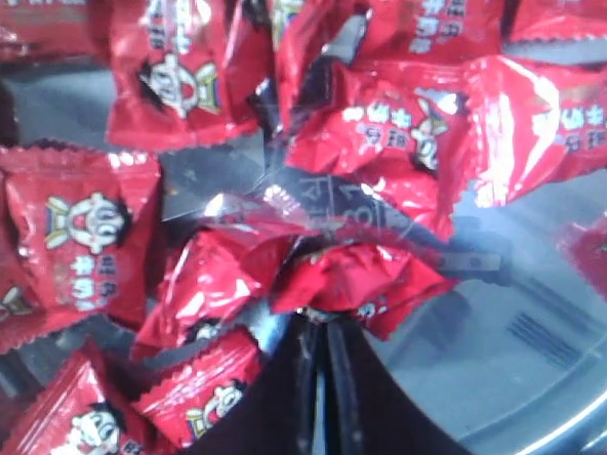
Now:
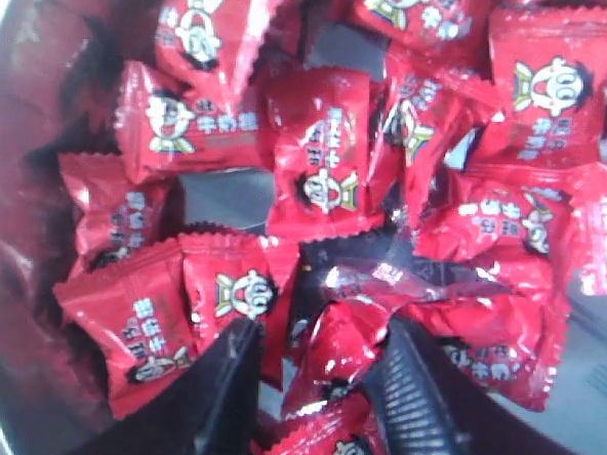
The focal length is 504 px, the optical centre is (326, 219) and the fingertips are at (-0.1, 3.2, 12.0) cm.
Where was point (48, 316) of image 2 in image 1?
out of view
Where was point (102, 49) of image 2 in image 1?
out of view
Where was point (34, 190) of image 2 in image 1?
out of view
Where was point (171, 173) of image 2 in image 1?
out of view
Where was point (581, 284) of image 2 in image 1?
[476, 196]
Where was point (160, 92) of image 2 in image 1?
out of view
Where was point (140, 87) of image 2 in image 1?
out of view
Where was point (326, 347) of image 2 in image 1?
[193, 281]
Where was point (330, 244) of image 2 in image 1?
[197, 161]
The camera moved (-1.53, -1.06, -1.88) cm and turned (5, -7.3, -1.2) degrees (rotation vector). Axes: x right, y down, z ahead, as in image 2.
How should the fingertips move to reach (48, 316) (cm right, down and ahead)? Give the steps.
Match in image 1: out of view, so can't triangulate
Estimated depth ≈ 12.9 cm
Right of the camera = (x - centre x) × depth / focal length = (48 - 326) × 12.9 / 504 = -7.1 cm
Down from the camera = (y - centre y) × depth / focal length = (316 - 219) × 12.9 / 504 = 2.5 cm
From the fingertips = (right, down, depth) - fingertips = (-7.1, 2.5, 12.9) - (-0.1, 3.2, 12.0) = (-7.0, -0.7, 0.9) cm
Between the fingers? no
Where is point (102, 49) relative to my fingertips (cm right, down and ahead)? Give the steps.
Match in image 1: out of view, so can't triangulate
Estimated depth ≈ 12.2 cm
Right of the camera = (x - centre x) × depth / focal length = (102 - 326) × 12.2 / 504 = -5.4 cm
Down from the camera = (y - centre y) × depth / focal length = (49 - 219) × 12.2 / 504 = -4.1 cm
From the fingertips = (right, down, depth) - fingertips = (-5.4, -4.1, 12.2) - (-0.1, 3.2, 12.0) = (-5.3, -7.3, 0.2) cm
Between the fingers? no
